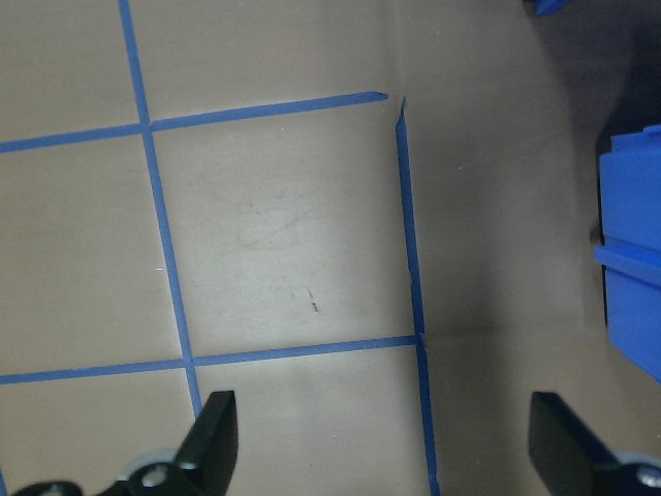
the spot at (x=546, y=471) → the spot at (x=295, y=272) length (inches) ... 13
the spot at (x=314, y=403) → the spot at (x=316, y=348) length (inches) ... 2
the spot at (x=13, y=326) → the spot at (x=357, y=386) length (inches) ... 14
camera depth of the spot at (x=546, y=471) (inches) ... 5
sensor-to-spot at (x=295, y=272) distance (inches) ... 18
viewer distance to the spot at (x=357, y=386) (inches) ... 18
